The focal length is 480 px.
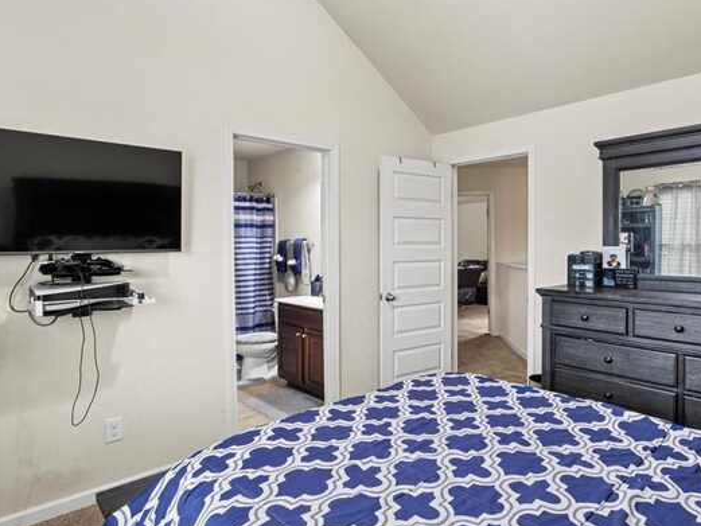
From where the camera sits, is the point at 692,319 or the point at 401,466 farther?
the point at 692,319

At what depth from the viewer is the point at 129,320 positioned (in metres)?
2.68

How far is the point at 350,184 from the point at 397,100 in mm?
908

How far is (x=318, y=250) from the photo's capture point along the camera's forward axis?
5.08m

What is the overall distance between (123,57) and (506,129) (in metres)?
2.63

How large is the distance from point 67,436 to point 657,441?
8.57ft

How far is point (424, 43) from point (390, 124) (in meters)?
0.73

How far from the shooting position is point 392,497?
3.96 feet

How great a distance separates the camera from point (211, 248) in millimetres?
2934

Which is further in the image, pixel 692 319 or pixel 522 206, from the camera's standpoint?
pixel 522 206

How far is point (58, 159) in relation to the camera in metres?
2.34

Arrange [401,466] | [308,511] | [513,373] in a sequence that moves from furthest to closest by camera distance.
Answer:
[513,373] → [401,466] → [308,511]

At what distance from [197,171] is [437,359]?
2443 millimetres

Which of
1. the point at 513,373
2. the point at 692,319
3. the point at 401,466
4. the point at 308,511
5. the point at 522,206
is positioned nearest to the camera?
the point at 308,511

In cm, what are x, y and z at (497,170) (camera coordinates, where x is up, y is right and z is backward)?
(130, 206, -659)

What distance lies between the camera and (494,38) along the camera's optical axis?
119 inches

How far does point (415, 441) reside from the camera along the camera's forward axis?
1526 mm

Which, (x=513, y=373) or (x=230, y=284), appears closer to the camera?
(x=230, y=284)

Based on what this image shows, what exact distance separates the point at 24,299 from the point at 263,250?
10.5 ft

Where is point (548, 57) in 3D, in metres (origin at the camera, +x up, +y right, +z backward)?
(1.31, 1.26, -2.97)

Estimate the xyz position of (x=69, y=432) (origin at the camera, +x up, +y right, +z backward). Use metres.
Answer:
(-0.85, -1.40, -2.51)

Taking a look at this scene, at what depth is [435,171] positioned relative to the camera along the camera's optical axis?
3946 mm

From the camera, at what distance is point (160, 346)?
2783 mm
